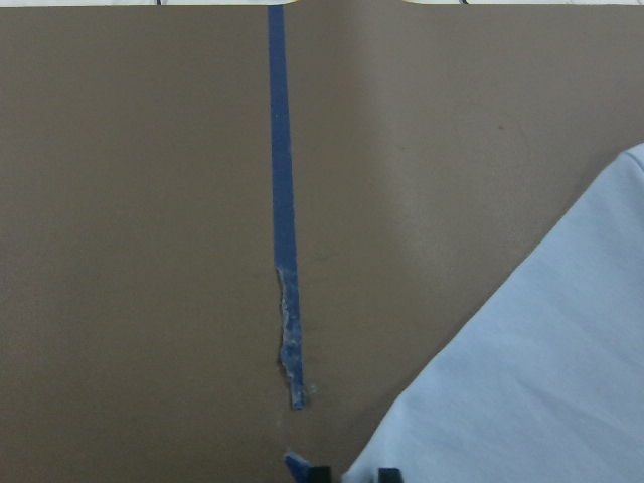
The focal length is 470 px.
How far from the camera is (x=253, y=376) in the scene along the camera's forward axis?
0.593 ft

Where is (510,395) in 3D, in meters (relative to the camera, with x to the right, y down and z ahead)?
(0.073, 0.059, 0.181)

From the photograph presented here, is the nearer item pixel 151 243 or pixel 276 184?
pixel 151 243

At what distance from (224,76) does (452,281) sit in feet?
0.566

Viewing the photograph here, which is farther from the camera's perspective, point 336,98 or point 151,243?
point 336,98

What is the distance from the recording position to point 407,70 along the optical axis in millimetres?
280

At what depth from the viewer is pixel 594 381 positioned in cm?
18.5

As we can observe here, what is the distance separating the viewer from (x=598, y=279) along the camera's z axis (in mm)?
209

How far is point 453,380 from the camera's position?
18.3cm

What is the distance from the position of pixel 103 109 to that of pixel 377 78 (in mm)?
155

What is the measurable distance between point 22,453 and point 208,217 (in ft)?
0.376

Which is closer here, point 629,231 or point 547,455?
point 547,455

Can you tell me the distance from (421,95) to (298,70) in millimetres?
73

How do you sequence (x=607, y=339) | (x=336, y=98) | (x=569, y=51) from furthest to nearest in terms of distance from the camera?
(x=569, y=51)
(x=336, y=98)
(x=607, y=339)

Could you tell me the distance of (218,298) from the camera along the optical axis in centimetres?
19.8

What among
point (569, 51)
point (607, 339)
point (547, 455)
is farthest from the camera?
point (569, 51)

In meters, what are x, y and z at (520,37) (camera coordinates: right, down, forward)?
(0.128, -0.134, 0.302)

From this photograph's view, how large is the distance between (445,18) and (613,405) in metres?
0.250

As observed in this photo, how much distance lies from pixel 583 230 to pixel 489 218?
4.4cm

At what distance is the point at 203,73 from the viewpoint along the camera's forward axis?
0.271 m

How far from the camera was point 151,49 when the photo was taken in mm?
280

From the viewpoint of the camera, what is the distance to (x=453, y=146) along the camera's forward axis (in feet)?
0.817

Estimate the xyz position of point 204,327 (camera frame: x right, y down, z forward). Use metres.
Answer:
(-0.048, 0.034, 0.190)
